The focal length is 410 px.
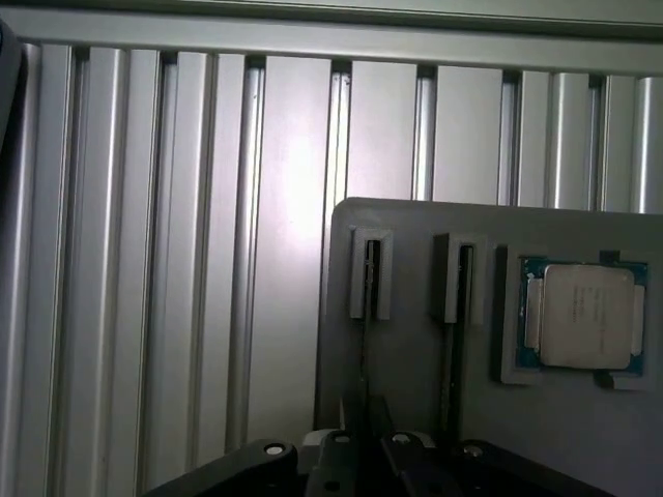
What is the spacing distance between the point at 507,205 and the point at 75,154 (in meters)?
0.202

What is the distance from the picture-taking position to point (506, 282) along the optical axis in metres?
0.169

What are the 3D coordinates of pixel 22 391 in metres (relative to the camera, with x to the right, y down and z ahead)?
(-0.141, 0.063, 0.184)

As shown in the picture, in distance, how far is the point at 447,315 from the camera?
0.156m

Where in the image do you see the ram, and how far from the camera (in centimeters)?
(366, 358), 17.5 centimeters

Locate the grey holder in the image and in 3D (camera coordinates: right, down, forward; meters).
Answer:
[414, 223], at (0.037, -0.013, 0.179)

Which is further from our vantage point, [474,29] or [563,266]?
[474,29]

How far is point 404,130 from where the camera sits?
0.187 metres

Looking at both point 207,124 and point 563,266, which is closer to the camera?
point 563,266

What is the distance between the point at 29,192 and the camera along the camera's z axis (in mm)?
185

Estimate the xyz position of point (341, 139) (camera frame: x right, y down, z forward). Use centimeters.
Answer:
(0.5, -5.3, 19.0)

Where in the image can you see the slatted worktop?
(206, 259)

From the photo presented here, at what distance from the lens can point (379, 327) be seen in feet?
0.583

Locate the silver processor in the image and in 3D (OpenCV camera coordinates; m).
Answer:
(581,316), at (0.102, 0.026, 0.164)

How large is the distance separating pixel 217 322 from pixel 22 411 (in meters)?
0.098

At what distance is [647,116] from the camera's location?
18.8 cm

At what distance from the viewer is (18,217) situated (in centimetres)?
18.5

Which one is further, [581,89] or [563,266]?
[581,89]

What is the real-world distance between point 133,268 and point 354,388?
0.374 ft

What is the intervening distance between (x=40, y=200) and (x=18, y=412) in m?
0.098

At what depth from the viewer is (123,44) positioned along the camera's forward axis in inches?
7.35
